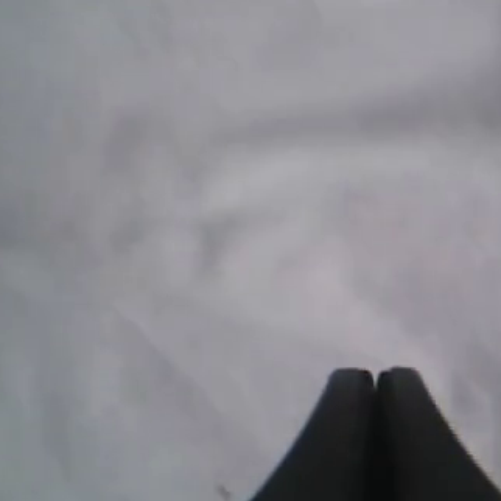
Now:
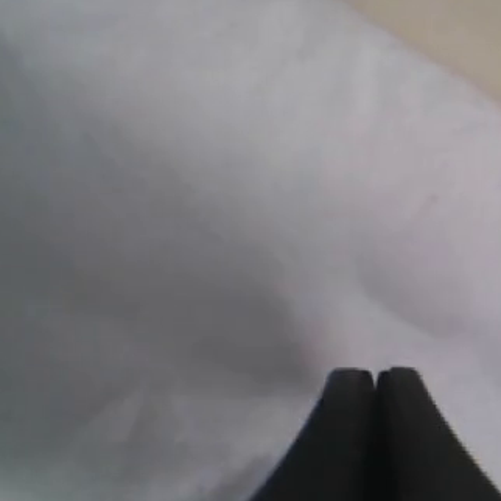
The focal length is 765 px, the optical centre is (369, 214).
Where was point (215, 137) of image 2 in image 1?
out of view
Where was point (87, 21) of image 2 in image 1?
out of view
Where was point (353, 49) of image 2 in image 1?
out of view
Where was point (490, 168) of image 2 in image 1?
out of view
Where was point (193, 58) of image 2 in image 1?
out of view
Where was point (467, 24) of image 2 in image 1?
out of view
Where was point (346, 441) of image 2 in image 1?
on the gripper
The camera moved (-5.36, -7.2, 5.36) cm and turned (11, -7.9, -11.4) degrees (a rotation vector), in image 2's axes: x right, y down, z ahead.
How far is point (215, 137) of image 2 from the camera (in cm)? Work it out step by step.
In image 1: out of view, so can't triangulate
Depth by eye ≈ 15.2 cm
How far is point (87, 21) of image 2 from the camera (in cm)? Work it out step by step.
In image 1: out of view, so can't triangulate
Depth by eye ≈ 16.0 cm
